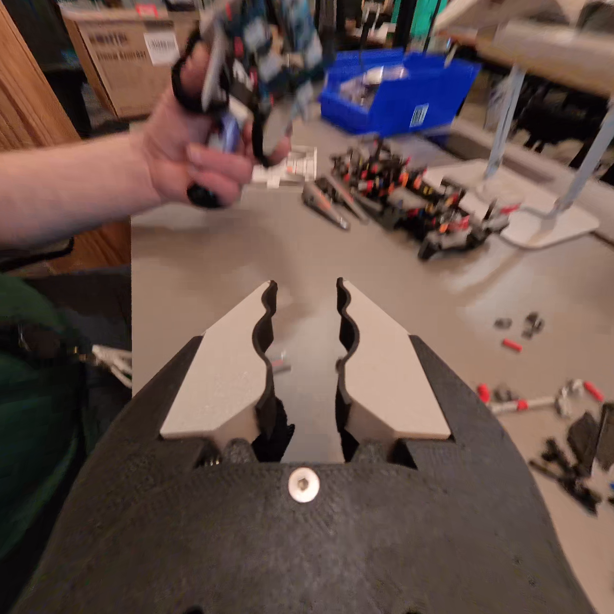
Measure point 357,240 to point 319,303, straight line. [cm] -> 12.1 cm.
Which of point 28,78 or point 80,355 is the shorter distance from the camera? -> Point 80,355.
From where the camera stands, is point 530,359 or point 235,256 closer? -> Point 530,359.
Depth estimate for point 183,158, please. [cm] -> 26.3 cm.
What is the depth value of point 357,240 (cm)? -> 33.8 cm.
